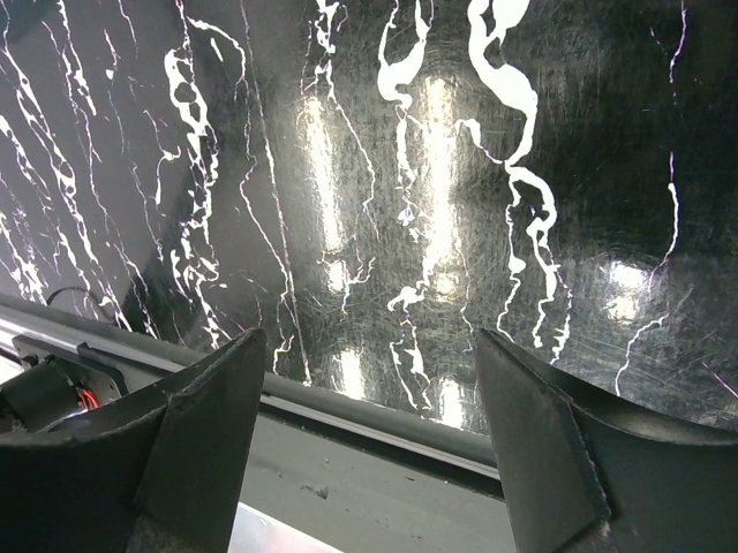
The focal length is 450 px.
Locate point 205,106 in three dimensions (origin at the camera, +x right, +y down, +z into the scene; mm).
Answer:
(-90, -93, 240)

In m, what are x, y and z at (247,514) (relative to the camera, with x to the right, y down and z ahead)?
(-0.118, 0.217, 0.417)

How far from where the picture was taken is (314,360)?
0.928 ft

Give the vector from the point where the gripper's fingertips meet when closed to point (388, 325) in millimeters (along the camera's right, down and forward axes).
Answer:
(9, 4, 92)

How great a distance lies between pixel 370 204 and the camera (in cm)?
21.5

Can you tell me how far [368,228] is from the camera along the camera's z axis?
22.1 centimetres

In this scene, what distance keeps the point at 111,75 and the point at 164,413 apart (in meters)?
0.263

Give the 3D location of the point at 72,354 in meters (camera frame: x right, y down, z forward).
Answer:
(-0.311, 0.075, 0.461)

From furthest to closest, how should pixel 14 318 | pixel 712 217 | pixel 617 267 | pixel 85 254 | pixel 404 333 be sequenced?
1. pixel 14 318
2. pixel 85 254
3. pixel 404 333
4. pixel 617 267
5. pixel 712 217

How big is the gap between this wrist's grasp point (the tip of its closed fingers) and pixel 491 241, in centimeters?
7.8

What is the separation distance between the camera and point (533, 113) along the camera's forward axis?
0.164 meters

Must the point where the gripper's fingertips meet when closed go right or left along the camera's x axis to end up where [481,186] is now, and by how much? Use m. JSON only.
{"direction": "right", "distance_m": 0.046}

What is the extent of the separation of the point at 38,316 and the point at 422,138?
48.6 cm

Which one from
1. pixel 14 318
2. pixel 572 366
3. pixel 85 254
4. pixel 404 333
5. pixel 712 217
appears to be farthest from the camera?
pixel 14 318

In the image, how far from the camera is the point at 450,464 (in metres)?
0.270

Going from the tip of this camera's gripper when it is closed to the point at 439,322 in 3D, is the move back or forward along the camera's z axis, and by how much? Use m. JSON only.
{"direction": "forward", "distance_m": 0.075}

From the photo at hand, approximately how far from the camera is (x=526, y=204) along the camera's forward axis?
0.179m

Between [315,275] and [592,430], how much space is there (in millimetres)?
195

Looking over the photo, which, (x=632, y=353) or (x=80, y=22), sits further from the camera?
(x=80, y=22)

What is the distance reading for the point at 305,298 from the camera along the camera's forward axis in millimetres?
264

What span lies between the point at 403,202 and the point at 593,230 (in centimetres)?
8.0

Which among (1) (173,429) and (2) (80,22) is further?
(2) (80,22)

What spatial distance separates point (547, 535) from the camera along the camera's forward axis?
8.9 centimetres

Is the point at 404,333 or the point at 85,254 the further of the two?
the point at 85,254

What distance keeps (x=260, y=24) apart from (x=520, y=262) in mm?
158

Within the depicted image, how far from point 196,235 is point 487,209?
18.9 centimetres

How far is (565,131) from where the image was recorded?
162 millimetres
